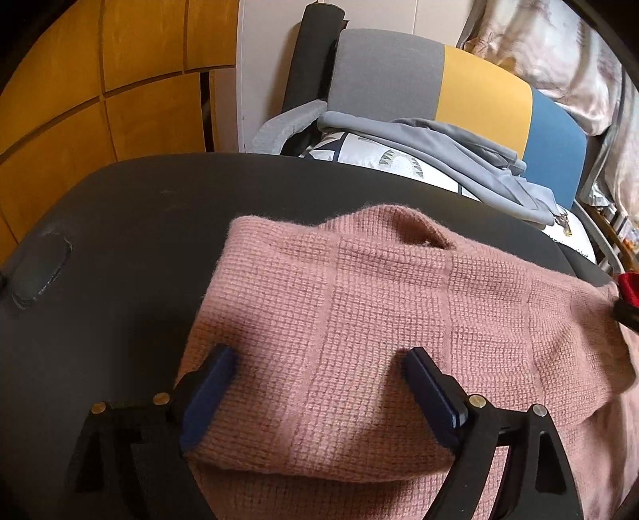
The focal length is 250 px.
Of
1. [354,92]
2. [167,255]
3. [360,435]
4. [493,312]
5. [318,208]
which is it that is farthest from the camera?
[354,92]

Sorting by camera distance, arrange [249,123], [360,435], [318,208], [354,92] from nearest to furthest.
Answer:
[360,435], [318,208], [354,92], [249,123]

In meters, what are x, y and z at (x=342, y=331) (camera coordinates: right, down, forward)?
(0.010, 0.025, 0.109)

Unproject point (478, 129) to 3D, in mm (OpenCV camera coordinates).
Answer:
(549, -506, 589)

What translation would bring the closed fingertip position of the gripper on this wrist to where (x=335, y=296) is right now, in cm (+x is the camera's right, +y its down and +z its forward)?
(0.8, -2.5, -1.4)

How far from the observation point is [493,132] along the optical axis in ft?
1.880

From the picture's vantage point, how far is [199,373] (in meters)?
0.077

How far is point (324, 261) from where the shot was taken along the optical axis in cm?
12.6

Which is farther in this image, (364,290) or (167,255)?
(167,255)

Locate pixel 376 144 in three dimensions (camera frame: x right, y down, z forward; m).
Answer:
(0.152, -0.345, 0.561)

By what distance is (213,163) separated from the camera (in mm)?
254

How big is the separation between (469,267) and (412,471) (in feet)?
0.357

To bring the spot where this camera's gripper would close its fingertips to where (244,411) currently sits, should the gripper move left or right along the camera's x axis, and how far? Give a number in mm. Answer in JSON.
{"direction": "left", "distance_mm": 31}

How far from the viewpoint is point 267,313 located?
109 mm

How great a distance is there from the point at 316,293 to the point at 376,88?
842 mm

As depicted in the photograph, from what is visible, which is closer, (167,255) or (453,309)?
(453,309)

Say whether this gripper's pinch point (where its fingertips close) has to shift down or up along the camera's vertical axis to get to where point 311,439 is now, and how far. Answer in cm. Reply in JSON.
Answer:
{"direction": "down", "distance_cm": 3.0}

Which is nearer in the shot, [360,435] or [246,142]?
[360,435]

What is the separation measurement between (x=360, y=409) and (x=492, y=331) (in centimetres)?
8.5

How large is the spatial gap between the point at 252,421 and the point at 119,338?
95 millimetres

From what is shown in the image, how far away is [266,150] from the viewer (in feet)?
1.388

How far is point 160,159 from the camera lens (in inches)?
10.66

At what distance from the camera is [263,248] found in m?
0.125

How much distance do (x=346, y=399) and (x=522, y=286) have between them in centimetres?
12.8

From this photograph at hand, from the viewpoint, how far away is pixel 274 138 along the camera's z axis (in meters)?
0.428

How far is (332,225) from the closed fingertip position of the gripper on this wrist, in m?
0.073

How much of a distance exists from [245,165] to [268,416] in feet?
0.835
